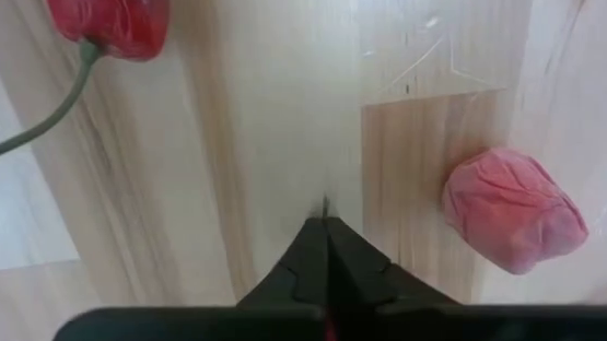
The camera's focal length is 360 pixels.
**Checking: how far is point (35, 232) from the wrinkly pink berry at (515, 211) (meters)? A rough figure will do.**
0.12 m

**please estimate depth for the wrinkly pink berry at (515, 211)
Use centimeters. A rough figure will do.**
8 cm

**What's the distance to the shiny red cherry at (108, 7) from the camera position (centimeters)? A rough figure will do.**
6 cm

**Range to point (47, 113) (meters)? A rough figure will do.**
0.08 m

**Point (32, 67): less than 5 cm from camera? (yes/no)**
No

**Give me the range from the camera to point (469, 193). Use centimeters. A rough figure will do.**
9 cm

